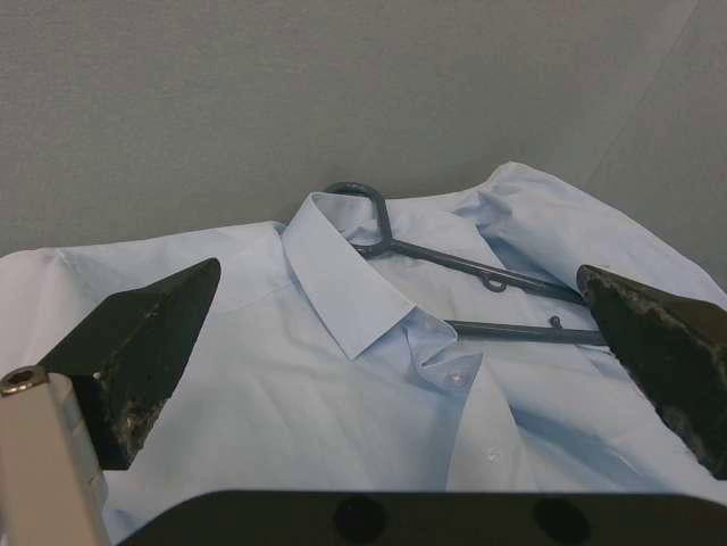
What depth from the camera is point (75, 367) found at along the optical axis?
98mm

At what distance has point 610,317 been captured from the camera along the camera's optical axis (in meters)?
0.144

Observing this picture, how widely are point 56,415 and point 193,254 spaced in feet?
0.681

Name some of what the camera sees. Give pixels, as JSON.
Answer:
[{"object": "thin dark hanger", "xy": [454, 263]}]

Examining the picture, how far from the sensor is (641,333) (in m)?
0.130

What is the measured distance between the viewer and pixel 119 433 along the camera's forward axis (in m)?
0.103

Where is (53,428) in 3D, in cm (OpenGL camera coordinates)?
(-6.3, -3.4, -8.6)

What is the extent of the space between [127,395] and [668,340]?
0.152m

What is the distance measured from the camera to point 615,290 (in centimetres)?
14.1

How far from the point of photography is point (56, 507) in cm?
7.3

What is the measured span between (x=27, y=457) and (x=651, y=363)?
161 mm

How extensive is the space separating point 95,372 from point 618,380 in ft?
0.959

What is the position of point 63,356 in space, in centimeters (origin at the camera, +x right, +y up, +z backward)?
(-7.3, -2.2, -10.2)

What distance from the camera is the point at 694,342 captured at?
4.37 inches

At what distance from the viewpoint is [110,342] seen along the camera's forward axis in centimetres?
10.6
